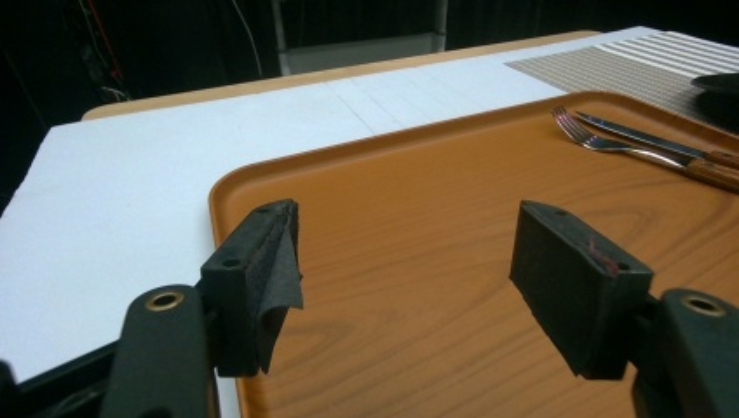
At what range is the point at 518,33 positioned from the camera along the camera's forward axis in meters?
1.712

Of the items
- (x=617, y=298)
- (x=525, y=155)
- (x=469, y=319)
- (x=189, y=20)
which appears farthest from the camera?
(x=189, y=20)

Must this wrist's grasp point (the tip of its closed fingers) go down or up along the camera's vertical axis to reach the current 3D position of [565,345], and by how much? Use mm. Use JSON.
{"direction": "down", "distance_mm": 22}

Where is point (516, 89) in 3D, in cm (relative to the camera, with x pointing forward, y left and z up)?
(41.0, -16.0, 13.1)

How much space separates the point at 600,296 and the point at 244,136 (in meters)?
0.326

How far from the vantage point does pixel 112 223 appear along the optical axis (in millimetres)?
254

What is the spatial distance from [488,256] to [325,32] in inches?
64.38

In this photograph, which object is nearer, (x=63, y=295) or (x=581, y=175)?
(x=63, y=295)

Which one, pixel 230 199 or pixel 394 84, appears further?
pixel 394 84

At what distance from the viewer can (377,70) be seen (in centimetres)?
49.4

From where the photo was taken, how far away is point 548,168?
28.2 centimetres

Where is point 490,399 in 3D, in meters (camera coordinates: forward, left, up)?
(0.151, -0.048, -0.076)

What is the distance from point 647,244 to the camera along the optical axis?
0.711ft

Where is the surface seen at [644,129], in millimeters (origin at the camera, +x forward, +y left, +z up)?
(323, -236, 69)

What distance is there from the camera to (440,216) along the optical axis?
24.1 cm

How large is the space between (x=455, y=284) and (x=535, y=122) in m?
0.210

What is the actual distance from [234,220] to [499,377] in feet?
0.581

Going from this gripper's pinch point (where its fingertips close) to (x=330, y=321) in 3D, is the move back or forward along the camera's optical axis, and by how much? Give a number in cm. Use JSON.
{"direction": "forward", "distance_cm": 6.8}

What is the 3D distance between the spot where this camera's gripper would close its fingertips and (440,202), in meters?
0.145

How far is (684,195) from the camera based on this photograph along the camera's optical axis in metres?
0.251

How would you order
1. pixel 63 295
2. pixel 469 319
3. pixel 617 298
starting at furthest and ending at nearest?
pixel 63 295 > pixel 469 319 > pixel 617 298

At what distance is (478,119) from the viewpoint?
328 millimetres

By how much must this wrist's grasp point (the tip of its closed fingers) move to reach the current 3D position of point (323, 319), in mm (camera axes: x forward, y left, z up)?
(69, 32, -46)

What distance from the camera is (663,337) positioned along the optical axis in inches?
2.50

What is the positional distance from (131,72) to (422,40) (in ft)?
4.040

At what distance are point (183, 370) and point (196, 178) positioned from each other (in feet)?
0.880

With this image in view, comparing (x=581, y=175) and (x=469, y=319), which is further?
(x=581, y=175)
